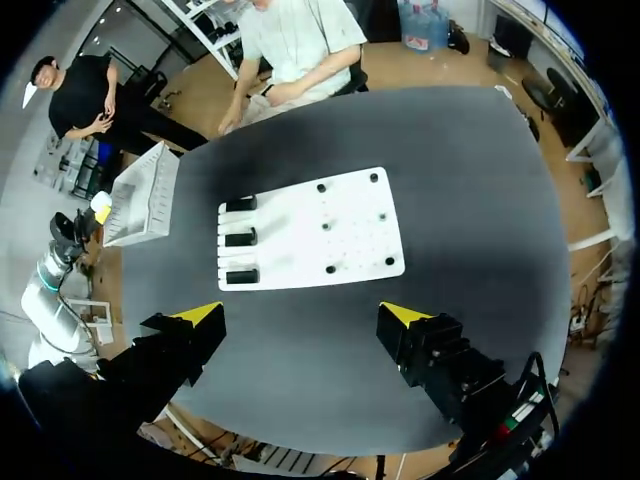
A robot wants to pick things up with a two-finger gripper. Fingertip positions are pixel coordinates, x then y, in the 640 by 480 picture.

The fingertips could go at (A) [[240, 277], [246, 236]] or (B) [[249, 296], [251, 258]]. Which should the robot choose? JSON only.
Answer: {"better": "B", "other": "finger_hits_object"}

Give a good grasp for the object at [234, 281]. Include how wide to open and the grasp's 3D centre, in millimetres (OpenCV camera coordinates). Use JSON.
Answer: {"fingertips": [[245, 265], [247, 290]], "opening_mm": 41, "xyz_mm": [-97, 70, 319]}

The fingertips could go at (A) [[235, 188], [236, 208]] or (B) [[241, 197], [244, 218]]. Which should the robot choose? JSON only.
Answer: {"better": "B", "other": "finger_hits_object"}

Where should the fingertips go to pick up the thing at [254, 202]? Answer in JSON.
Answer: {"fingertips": [[244, 196], [245, 218]]}

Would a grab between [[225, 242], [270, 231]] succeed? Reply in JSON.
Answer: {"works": true}

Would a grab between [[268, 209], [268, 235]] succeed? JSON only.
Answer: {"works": false, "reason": "slips"}

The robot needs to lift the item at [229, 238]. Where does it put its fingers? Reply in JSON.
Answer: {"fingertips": [[246, 228], [247, 253]]}

